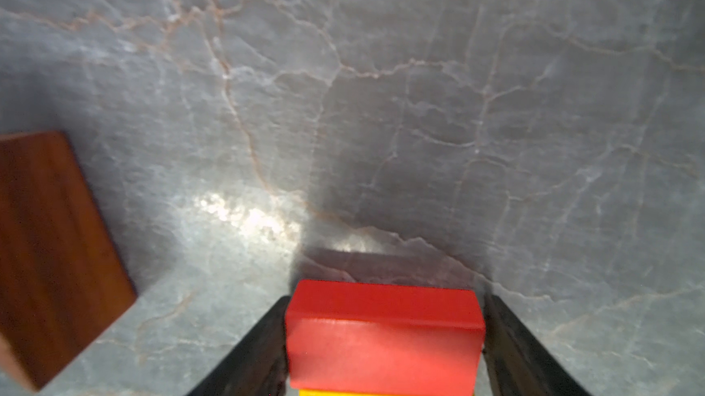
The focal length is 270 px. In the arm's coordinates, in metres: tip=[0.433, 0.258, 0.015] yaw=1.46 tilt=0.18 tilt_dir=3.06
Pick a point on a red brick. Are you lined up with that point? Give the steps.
Red brick: pixel (384, 339)
Spot straight below the gripper: (385, 316)
Offset right in the picture: about 0.000 m
Offset up in the picture: about 0.006 m, after correcting for the viewing angle (in raw pixels, the point is below the landing spot)
Picture right, in the arm's axes = (cos(yaw), sin(yaw)) = (cos(1.46), sin(1.46)) = (0.111, 0.994)
Picture up, in the arm's axes = (-sin(yaw), cos(yaw)) = (-0.994, 0.111)
Move = offset right * picture right + offset up * picture up = 0.000 * (0.111, 0.994) + 0.006 * (-0.994, 0.111) = (-0.006, 0.001) m
Goal = tip + move = (0.433, 0.258) + (-0.006, 0.001) = (0.427, 0.259) m
Distance to move = sqrt((-0.006)^2 + 0.001^2) = 0.006 m
Lined up (within 0.02 m)? 0.006 < 0.02, so yes
